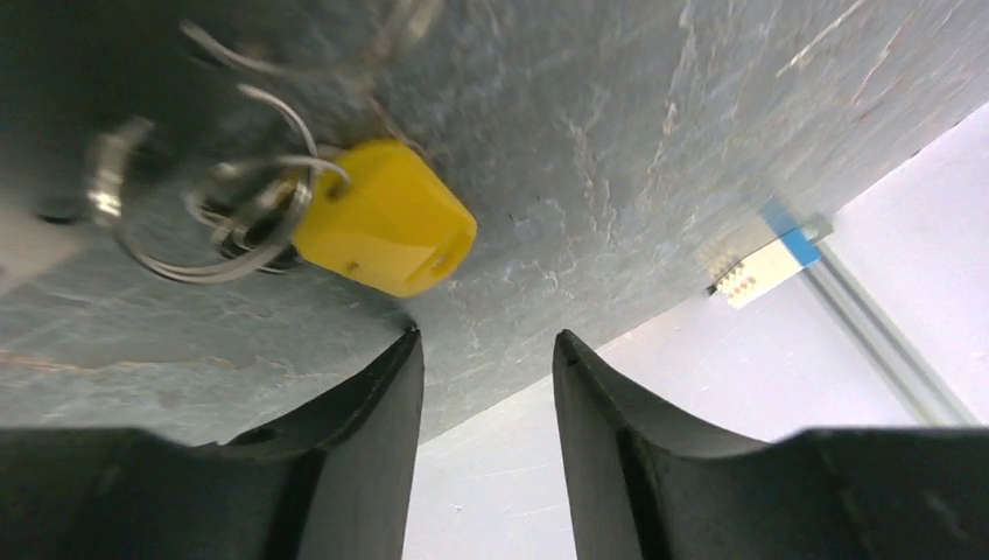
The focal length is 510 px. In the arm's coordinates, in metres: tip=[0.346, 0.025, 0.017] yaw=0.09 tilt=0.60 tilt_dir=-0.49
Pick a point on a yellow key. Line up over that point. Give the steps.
Yellow key: pixel (390, 233)
Where the gripper would land: (467, 305)
Offset right in the picture ≈ -0.015 m
Offset up in the picture ≈ 0.073 m
Picture right, in the arm's axes = (cos(yaw), sin(yaw)) = (cos(0.09), sin(0.09)) = (0.996, 0.090)
Picture up, in the arm's axes = (-sin(yaw), cos(yaw)) = (-0.090, 0.996)
Move = offset right × picture right + offset up × picture up = -0.015 × (0.996, 0.090) + 0.073 × (-0.090, 0.996) = (-0.022, 0.071) m
Target = tip + move = (0.346, 0.025) + (-0.022, 0.071) = (0.324, 0.096) m
Distance to move = √((-0.022)² + 0.071²) = 0.074 m
Lined up before moving (within 0.02 m)? 0.074 ≥ 0.02, so no
